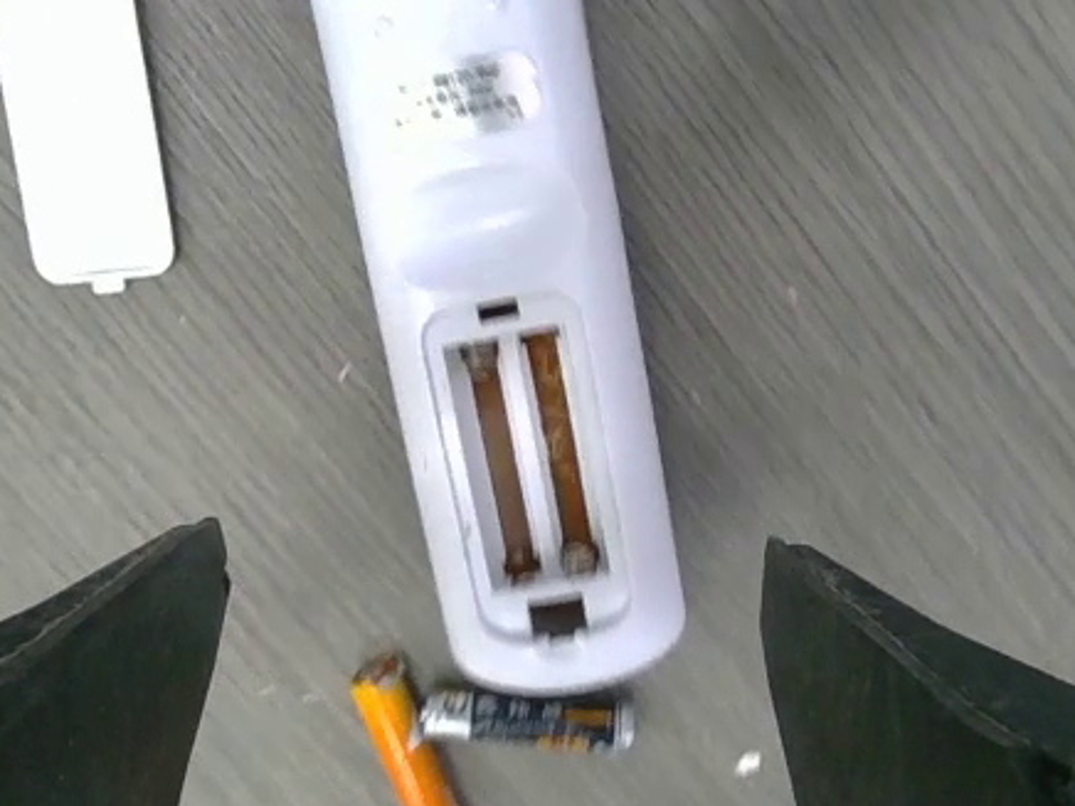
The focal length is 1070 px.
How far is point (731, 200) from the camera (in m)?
0.194
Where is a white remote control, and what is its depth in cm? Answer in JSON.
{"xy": [494, 262], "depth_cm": 17.9}
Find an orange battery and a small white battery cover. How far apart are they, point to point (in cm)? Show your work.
Orange battery: at (410, 760), depth ≈ 21.4 cm
Small white battery cover: at (77, 107), depth ≈ 19.5 cm
Offset across the image ≈ 13.9 cm
Depth offset = 21.4 − 19.5 = 1.9 cm
Distance = √(offset across the image² + depth offset²) = √(13.9² + 1.9²) = 14.0 cm
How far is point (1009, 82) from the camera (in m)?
0.186
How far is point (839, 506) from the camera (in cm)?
20.6
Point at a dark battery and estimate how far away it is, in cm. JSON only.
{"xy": [526, 718], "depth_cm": 21.1}
